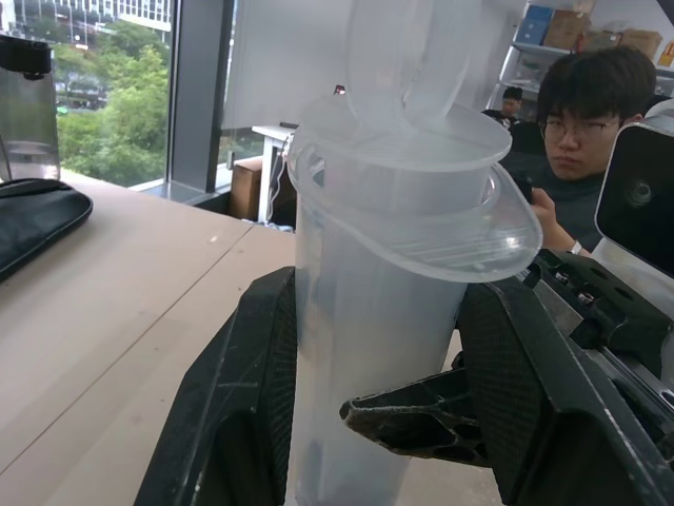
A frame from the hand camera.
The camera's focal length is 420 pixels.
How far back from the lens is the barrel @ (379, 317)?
8.7cm
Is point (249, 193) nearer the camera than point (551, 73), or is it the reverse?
point (551, 73)
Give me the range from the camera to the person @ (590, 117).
84.2cm
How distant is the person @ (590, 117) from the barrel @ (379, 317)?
95.1cm
